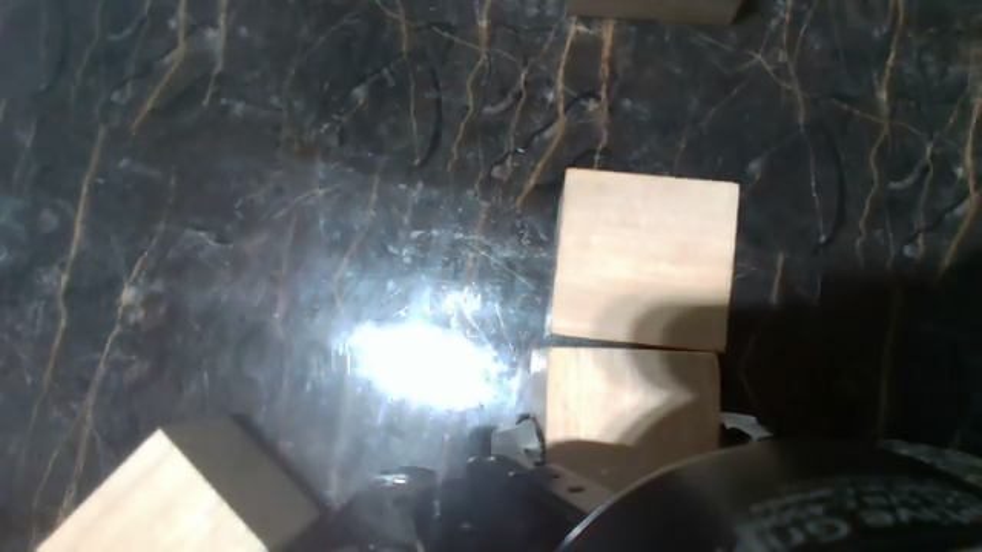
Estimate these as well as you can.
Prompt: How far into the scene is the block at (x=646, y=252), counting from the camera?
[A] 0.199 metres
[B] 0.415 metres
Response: [A] 0.199 metres

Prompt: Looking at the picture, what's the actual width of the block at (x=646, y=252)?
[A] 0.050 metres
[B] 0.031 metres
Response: [A] 0.050 metres

